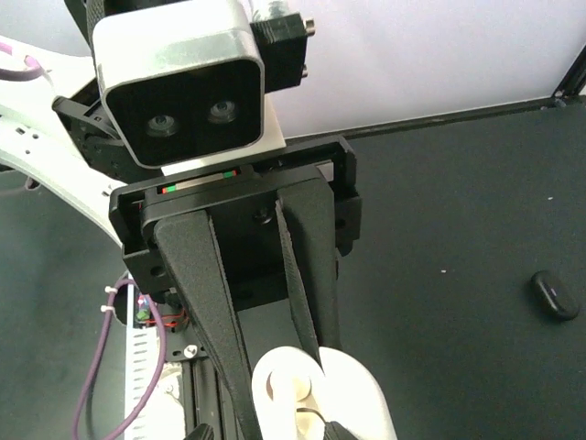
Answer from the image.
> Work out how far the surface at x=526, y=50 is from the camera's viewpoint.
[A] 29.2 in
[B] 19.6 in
A
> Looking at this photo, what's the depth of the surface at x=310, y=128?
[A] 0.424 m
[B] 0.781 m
B
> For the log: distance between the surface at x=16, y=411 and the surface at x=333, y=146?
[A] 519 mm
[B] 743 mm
A
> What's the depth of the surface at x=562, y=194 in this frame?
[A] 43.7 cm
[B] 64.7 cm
B
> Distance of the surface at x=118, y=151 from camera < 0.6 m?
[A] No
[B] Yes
B
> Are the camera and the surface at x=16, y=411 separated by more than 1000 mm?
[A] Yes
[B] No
B
